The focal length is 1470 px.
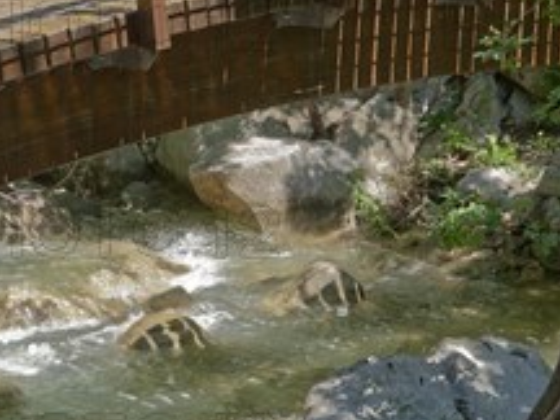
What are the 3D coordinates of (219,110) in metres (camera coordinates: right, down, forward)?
(-0.25, -0.42, 6.13)

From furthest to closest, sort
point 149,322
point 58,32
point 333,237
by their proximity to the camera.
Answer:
1. point 333,237
2. point 149,322
3. point 58,32

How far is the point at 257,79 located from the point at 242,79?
0.33ft

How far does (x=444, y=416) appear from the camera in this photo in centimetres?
524

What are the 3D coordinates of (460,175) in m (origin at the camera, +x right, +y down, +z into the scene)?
(1.37, -0.27, 11.33)

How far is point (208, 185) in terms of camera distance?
10.9 m

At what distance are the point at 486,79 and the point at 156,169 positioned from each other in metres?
2.78

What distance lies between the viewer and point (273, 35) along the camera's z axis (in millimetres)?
6271

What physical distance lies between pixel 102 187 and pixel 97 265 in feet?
6.22

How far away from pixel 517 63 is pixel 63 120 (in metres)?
2.31

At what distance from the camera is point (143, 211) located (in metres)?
11.1

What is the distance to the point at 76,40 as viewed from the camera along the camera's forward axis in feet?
17.8

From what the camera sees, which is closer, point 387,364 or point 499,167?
point 387,364

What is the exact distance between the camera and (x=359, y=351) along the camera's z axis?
860cm

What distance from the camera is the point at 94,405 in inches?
305

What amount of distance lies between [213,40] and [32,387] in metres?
2.73

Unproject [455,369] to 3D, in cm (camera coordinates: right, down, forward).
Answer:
(64, 59, 556)

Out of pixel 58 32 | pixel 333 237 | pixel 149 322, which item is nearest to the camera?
pixel 58 32

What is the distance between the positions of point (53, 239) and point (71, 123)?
4884mm

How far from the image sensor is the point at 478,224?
9.69 m

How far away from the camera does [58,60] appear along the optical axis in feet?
17.7

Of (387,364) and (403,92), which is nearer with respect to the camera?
(387,364)
